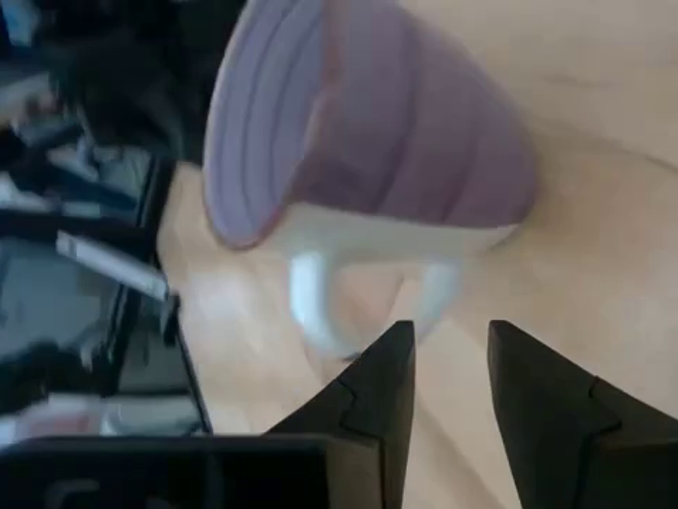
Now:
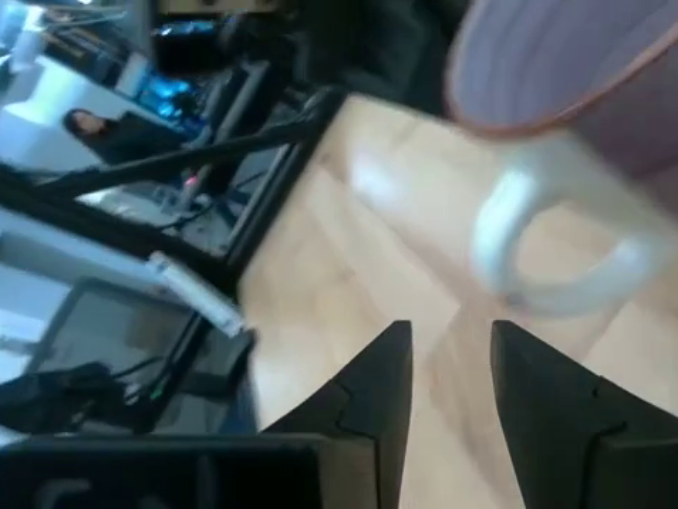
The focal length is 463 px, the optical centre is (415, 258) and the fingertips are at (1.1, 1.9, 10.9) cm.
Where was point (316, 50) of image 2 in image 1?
[93, 123]
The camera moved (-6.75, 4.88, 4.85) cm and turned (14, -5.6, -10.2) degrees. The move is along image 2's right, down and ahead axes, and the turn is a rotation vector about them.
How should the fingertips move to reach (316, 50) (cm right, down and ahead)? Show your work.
Same point in image 1: (93, 123)
Lens distortion: small
With the camera's turn undone = (93, 123) rotated by (-14, 5.6, 10.2) degrees = (186, 199)
Parallax in y = 199 − 50 = 149 px
Pixels from centre = 199 − 258 = -59 px
Depth = (focal length × move down − pixels from centre × move ahead) ÷ parallax = (463 × 4.88 − (-59) × 4.85) ÷ 149 = (2259.44 − (-286.15)) ÷ 149 = 2545.59 ÷ 149 = 17.1 cm
Right of the camera = (x − centre x) × depth ÷ focal length = (316 − 415) × 17.1 ÷ 463 = -3.7 cm
Down from the camera = (y − centre y) × depth ÷ focal length = (50 − 258) × 17.1 ÷ 463 = -7.7 cm
Offset = (right, down, depth) − fingertips = (-3.7, -7.7, 17.1) − (1.1, 1.9, 10.9) = (-4.8, -9.6, 6.2) cm
If I closed now, would that point be between the fingertips? no
